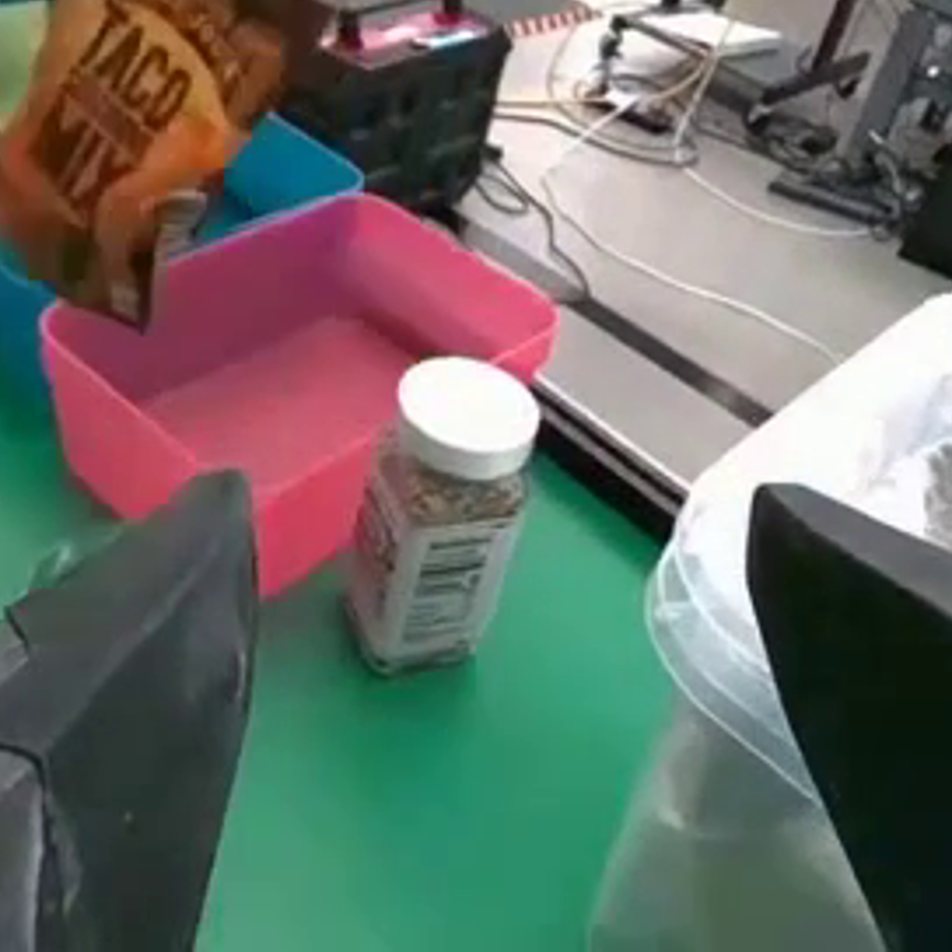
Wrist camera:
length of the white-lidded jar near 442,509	4.3in
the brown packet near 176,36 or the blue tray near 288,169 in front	the brown packet
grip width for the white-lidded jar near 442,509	2.0in
